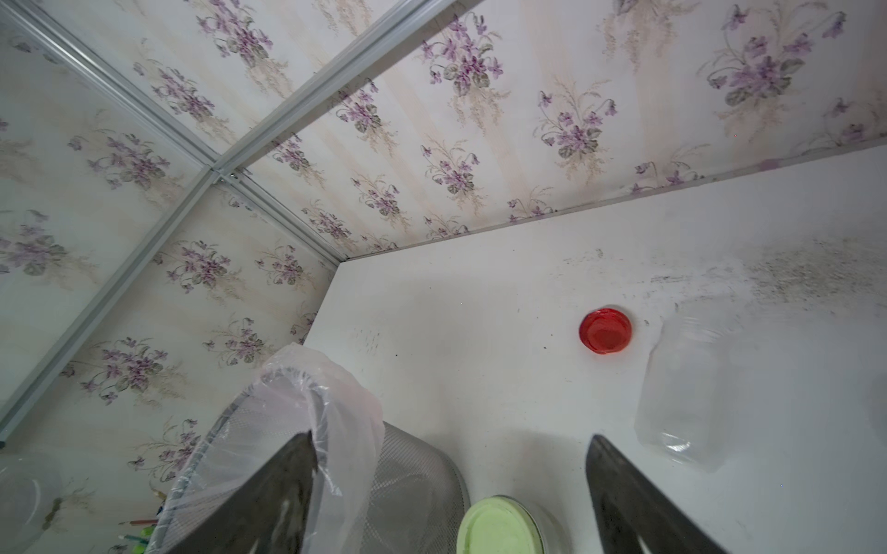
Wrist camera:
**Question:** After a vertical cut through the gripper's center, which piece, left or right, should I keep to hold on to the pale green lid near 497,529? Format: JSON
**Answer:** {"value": "right"}

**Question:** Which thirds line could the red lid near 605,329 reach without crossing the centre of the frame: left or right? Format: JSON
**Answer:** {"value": "right"}

